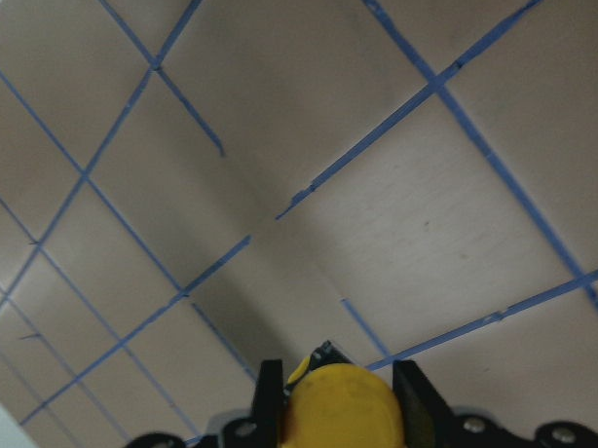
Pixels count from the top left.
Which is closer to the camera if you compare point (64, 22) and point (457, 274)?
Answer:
point (457, 274)
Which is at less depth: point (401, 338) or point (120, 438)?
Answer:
point (401, 338)
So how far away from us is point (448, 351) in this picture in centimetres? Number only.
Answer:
54.6
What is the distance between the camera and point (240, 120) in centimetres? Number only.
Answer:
54.1
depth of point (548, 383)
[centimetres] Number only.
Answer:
50.4
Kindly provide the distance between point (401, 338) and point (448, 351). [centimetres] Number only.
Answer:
5.7
